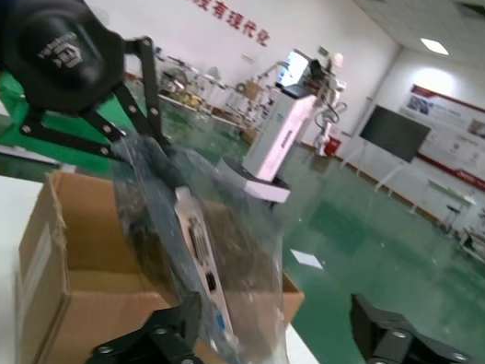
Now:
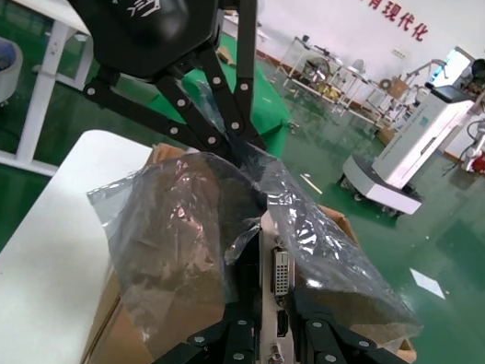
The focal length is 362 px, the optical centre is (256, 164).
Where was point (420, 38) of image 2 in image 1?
[264, 43]
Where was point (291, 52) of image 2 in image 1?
hidden
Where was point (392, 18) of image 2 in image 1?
[237, 27]
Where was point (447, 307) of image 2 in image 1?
[325, 275]
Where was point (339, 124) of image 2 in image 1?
[204, 131]
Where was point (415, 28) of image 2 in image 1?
[258, 34]
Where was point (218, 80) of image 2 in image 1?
[133, 108]
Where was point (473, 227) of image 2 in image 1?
[334, 202]
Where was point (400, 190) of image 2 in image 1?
[271, 182]
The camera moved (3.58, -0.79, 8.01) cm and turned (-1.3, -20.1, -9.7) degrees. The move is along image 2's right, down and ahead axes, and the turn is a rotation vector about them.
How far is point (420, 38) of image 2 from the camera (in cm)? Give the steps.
Match in image 1: (264, 43)
Lens distortion: small
Without the rotation = (264, 43) rotated by (1.3, 20.1, 9.7) degrees = (422, 38)
Disparity in x = 422 - 420 = 2 px, too small to triangulate
Estimated depth ~ 565.3 cm
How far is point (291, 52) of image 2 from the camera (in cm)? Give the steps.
Match in image 1: hidden, so can't triangulate
Estimated depth ~ 572.6 cm
